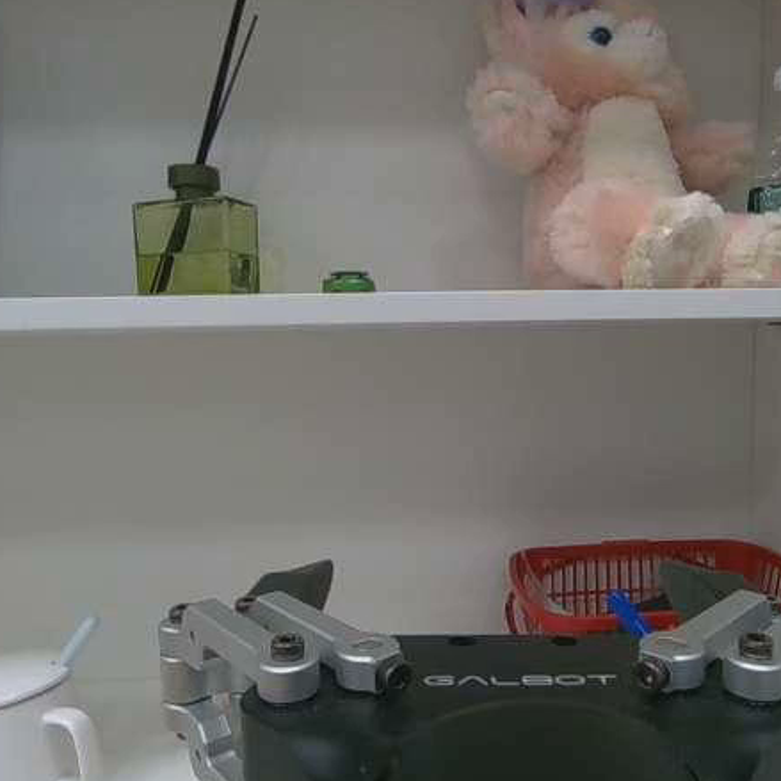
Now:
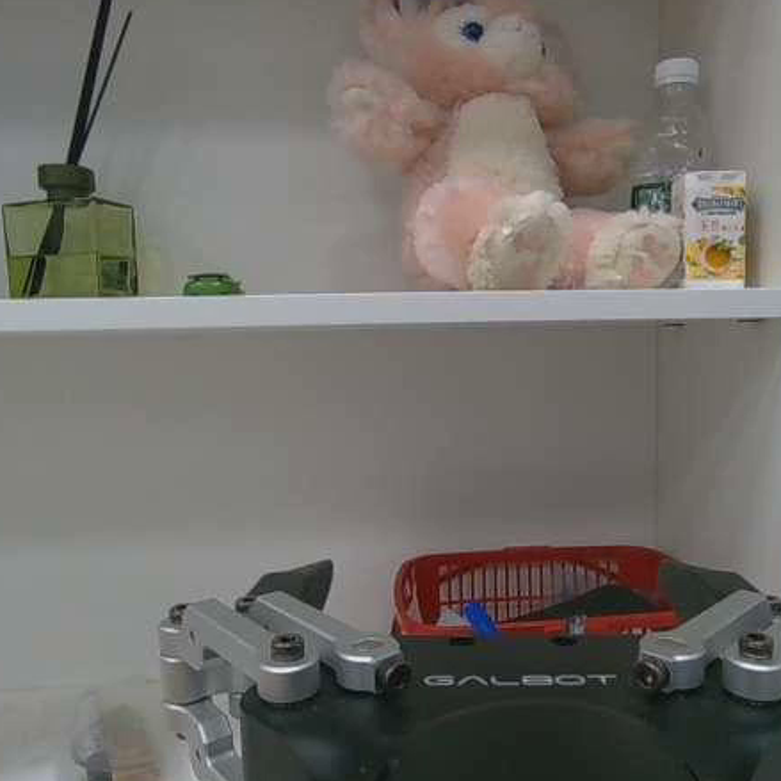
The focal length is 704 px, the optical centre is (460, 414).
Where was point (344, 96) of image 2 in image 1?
[486, 99]
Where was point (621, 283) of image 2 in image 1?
[760, 282]
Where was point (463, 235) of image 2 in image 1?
[620, 235]
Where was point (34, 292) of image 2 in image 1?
[161, 290]
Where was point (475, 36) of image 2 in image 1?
[604, 40]
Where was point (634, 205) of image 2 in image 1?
[754, 206]
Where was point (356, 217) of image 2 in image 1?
[466, 217]
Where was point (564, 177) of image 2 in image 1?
[685, 178]
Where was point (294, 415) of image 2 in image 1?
[402, 411]
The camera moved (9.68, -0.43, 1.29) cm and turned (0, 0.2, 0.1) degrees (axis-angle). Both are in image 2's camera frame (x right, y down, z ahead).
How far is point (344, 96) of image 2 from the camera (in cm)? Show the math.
In image 1: (486, 99)
Lens distortion: small
With the camera's turn undone = (486, 99) rotated by (0, -0.2, -0.1) degrees = (483, 99)
Parallax in x = 483 - 344 = 139 px
Pixels from centre = 483 - 460 = 23 px
Depth = (focal length * move right - pixels from centre * move ahead) / parallax = (704 * 9.68 - 23 * 1.29) / 139 = (6814.72 - 29.67) / 139 = 6785.05 / 139 = 48.8 cm
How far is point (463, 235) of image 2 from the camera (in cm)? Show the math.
In image 1: (620, 235)
Lens distortion: small
With the camera's turn undone = (620, 235) rotated by (0, -0.2, -0.1) degrees = (617, 235)
Parallax in x = 617 - 463 = 154 px
Pixels from centre = 617 - 460 = 157 px
Depth = (focal length * move right - pixels from centre * move ahead) / parallax = (704 * 9.68 - 157 * 1.29) / 154 = (6814.72 - 202.53) / 154 = 6612.19 / 154 = 42.9 cm
